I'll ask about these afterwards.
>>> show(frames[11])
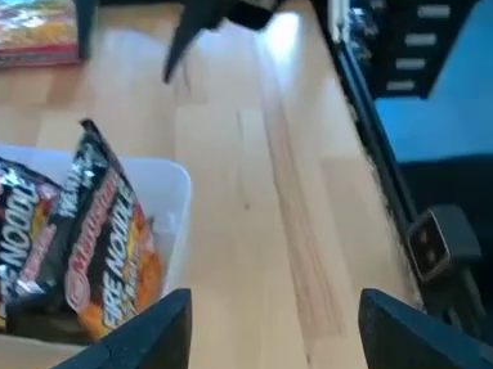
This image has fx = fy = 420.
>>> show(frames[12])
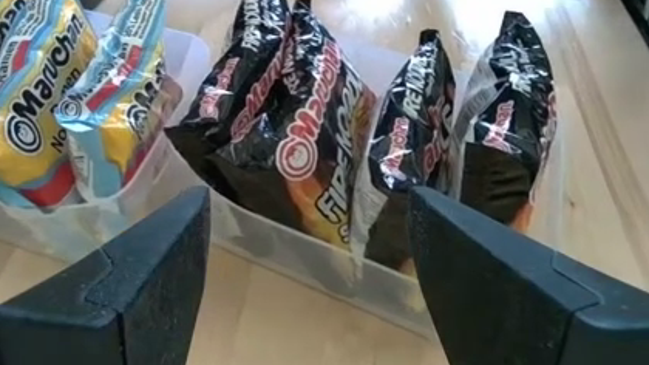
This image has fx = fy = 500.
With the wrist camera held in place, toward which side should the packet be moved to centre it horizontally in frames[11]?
right
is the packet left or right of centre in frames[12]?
left
